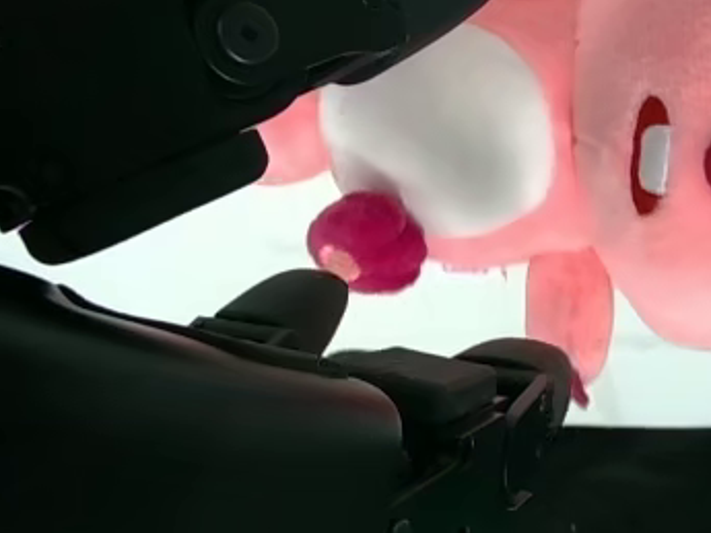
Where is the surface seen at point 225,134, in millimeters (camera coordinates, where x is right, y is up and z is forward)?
(-14, 15, 90)

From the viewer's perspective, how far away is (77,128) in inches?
3.10

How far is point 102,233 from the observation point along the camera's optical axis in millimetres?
86

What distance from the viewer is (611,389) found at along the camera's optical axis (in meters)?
0.475

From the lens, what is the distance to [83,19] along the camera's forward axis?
0.255 ft

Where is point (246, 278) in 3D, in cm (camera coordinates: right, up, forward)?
(-5.7, -0.6, 43.7)

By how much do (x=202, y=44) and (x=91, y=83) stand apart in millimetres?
13

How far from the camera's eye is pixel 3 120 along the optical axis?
7.5cm

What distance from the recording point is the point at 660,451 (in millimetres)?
858

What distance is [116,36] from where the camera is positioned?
80 millimetres

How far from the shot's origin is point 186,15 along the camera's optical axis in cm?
8.4

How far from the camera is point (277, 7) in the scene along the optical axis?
90mm

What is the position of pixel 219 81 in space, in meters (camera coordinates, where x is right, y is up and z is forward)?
(-0.014, 0.020, 0.087)
